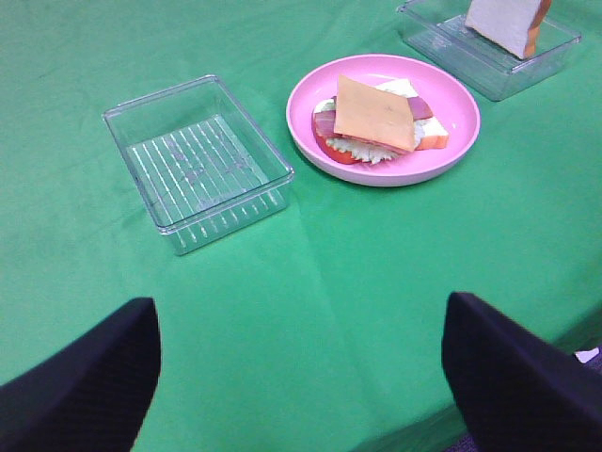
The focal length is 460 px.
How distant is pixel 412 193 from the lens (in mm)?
474

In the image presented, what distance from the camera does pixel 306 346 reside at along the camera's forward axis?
0.37 m

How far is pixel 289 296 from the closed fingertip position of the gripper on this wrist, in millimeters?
284

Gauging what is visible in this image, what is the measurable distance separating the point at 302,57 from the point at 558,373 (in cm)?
60.7

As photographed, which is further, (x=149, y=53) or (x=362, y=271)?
(x=149, y=53)

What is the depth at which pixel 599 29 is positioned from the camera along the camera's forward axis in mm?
664

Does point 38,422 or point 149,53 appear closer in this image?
point 38,422

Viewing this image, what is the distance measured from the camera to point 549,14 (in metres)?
0.69

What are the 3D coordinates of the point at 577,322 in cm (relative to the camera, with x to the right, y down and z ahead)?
(22.7, 9.6, 38.3)

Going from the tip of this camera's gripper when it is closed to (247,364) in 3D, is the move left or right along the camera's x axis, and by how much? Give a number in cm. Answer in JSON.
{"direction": "left", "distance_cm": 4.0}

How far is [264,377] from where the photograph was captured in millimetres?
357

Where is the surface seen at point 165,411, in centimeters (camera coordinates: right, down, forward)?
(-9.8, 15.0, 34.3)

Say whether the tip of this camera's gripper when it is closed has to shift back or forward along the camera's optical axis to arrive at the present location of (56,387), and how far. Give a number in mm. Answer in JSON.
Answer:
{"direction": "back", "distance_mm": 44}

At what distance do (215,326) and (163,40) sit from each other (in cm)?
46.8

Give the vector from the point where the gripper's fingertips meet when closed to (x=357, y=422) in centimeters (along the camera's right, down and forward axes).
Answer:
(4.2, 12.3, 21.4)

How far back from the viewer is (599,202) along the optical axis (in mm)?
460

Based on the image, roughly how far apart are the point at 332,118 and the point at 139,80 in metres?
0.28

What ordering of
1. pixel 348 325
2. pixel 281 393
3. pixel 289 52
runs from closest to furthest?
pixel 281 393 → pixel 348 325 → pixel 289 52

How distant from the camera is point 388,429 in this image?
333 mm

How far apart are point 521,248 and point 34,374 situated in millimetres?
427

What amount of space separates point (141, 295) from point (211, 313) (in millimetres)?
65

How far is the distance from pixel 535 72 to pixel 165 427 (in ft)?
1.80

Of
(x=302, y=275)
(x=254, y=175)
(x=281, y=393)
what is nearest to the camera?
(x=281, y=393)

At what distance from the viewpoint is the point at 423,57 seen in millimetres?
633

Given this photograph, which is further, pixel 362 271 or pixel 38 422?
pixel 362 271

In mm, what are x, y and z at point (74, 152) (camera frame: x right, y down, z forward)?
(-253, -60, 528)

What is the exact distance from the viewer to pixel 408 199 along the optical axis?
46.8 cm
